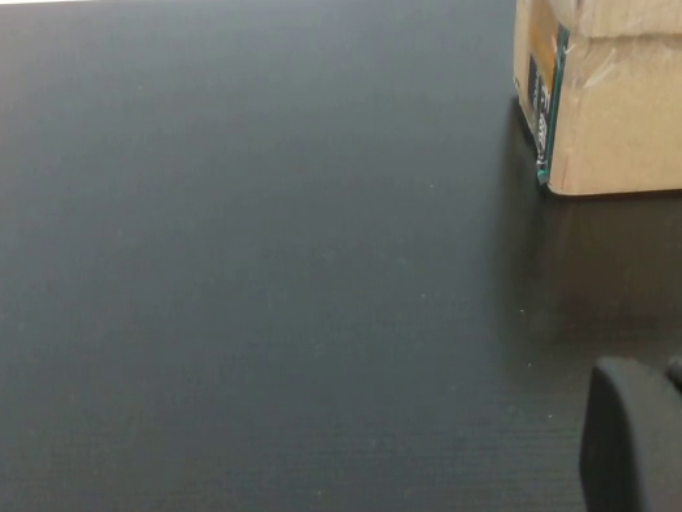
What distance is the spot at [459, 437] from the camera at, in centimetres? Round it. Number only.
26
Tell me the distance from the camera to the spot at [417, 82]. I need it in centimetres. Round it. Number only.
43
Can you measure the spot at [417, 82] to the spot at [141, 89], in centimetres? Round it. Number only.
15
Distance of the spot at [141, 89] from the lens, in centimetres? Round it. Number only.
45
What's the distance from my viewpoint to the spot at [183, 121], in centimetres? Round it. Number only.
42
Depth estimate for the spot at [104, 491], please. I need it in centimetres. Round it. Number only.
25
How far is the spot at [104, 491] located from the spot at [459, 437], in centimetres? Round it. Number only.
11
